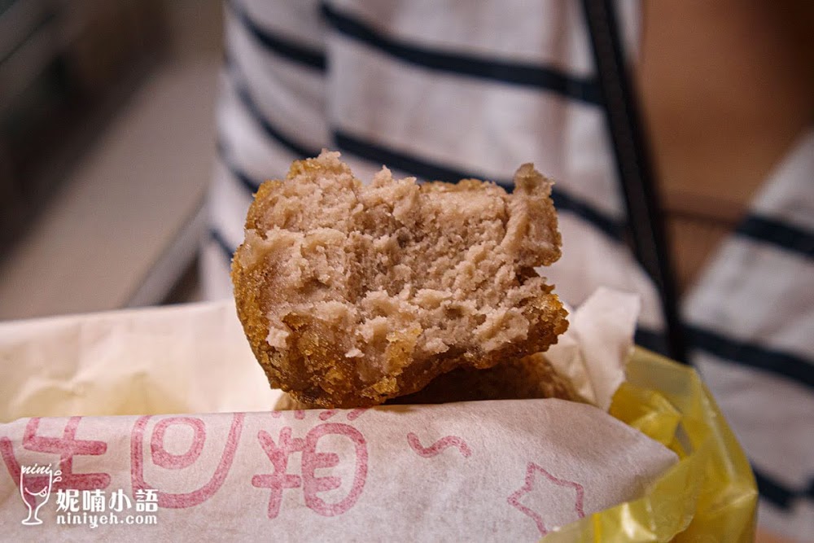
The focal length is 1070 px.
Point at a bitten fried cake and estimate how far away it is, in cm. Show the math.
Position in the image: (393, 281)
Endpoints: (234, 295), (559, 254)
Span in the image = √((559 − 234)² + (295 − 254)²) = 328 px
Actual span ≈ 4.8 cm
Distance from the camera = focal length × actual span / span in the image = 1070 × 4.8 / 328 = 15.7 cm
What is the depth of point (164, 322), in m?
0.192
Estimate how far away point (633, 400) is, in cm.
18.9
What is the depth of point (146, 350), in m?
0.188
